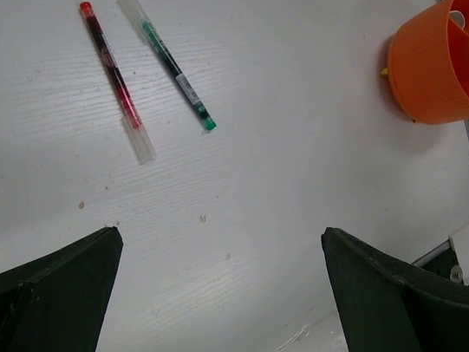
### If the green pen at x=133, y=9 had to be moved to sit on the centre marker, should it go left or right?
right

### Say someone nudges the thin red pen at x=137, y=132 straight away from the middle of the picture. Would it slide right or left?
left

### To centre the green pen at x=133, y=9 in the shot, which way should the camera pan, right or left?
left

